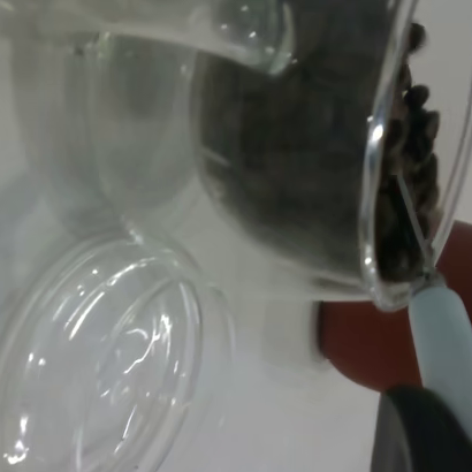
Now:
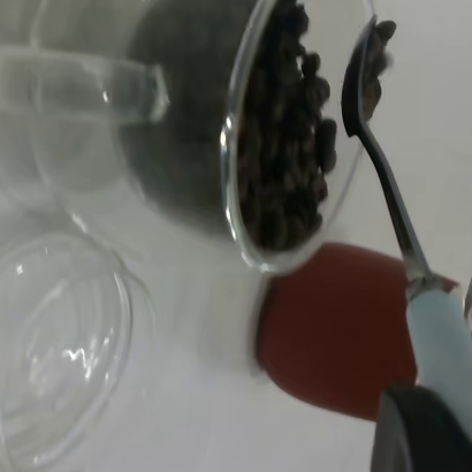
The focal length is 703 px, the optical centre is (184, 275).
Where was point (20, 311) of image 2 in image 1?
[85, 337]
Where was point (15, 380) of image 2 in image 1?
[84, 415]
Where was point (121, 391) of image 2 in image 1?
[191, 407]
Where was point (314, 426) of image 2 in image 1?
[371, 407]
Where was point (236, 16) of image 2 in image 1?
out of view
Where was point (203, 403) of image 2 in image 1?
[269, 404]
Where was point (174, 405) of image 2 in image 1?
[242, 412]
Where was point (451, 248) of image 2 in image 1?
out of view
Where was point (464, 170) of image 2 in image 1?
out of view
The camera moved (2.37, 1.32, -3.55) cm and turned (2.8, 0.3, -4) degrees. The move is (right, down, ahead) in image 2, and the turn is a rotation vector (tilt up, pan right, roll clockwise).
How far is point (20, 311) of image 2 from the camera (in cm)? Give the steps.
Same point in image 1: (85, 337)
Lens distortion: small
Without the rotation = (85, 337) rotated by (-2.8, -0.3, 4) degrees = (75, 365)
Parallax in x = 75 - 20 = 55 px
Pixels from centre = 75 - 184 = -109 px
Depth = (focal length · move right - pixels from centre · move ahead) / parallax = (703 · 2.37 - (-109) · (-3.55)) / 55 = (1666.11 - 386.95) / 55 = 1279.16 / 55 = 23.3 cm
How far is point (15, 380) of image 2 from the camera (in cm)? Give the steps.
Same point in image 1: (84, 415)
Lens distortion: small
Without the rotation = (84, 415) rotated by (-2.8, -0.3, 4) degrees = (68, 444)
Parallax in y = 444 - 380 = 64 px
Pixels from centre = 444 - 275 = 169 px
Depth = (focal length · move down - pixels from centre · move ahead) / parallax = (703 · 1.32 - 169 · (-3.55)) / 64 = (927.96 - (-599.95)) / 64 = 1527.91 / 64 = 23.9 cm
